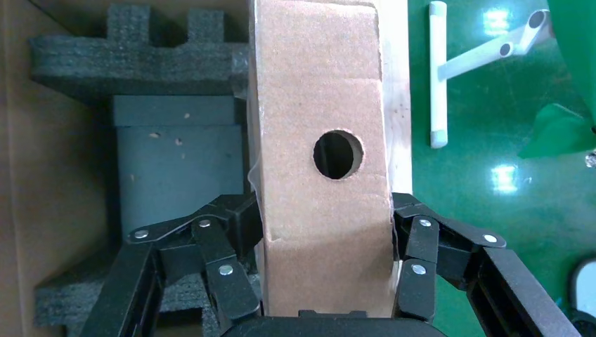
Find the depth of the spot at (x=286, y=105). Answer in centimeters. Depth: 11.6 centimeters.
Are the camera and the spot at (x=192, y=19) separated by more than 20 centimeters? Yes.
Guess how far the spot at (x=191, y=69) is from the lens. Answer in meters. Close to 0.341 meters.
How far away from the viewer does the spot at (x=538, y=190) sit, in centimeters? It's roughly 136.0 centimeters from the lens.
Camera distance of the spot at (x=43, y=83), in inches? I'd say 12.6 inches.
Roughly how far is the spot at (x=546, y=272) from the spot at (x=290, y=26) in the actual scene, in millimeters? That's roughly 1776 millimeters.
